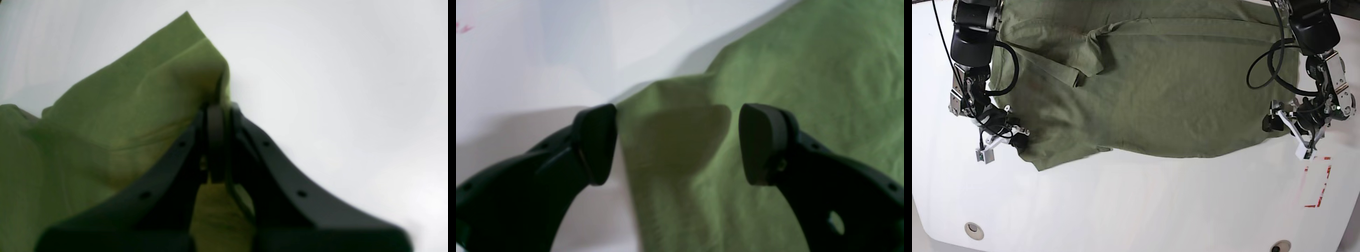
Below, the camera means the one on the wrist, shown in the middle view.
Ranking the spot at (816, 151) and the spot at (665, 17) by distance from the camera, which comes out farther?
spot at (665, 17)
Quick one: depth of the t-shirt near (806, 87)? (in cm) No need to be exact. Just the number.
14
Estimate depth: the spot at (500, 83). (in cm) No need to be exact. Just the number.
12
